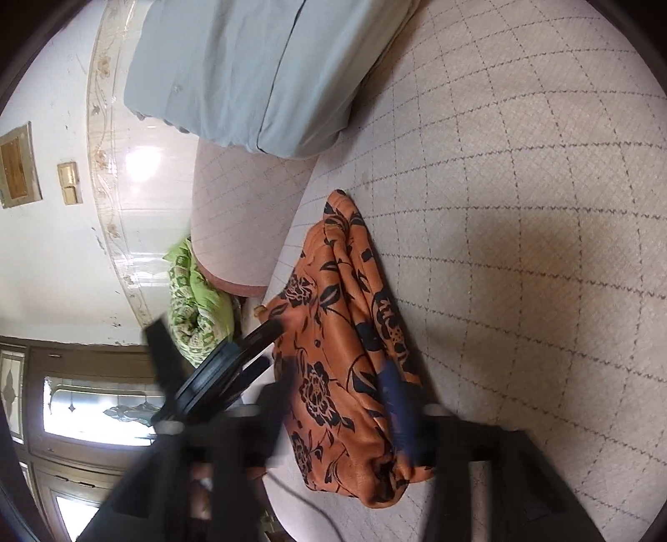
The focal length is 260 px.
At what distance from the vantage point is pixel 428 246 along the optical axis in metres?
0.169

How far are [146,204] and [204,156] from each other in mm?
448

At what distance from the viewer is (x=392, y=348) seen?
7.08 inches

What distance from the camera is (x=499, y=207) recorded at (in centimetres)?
11.6

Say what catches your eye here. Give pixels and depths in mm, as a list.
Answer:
- folded orange cloth (342, 333): 200 mm

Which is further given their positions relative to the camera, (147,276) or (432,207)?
(147,276)

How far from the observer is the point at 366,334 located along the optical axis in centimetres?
19.6

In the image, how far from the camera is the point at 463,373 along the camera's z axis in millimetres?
141

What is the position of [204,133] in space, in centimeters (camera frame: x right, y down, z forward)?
(-15.0, -18.1, 22.0)

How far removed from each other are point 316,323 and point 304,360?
54 millimetres

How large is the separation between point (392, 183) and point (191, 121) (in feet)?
0.797

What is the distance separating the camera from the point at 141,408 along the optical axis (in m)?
0.993

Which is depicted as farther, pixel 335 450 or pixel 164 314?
pixel 164 314

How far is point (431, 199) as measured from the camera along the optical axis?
16.2 cm

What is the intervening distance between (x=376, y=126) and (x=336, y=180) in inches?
3.72

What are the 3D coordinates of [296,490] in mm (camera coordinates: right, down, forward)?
(-88, 424, 426)

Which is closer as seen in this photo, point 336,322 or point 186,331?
point 336,322

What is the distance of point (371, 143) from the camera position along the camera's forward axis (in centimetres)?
22.2
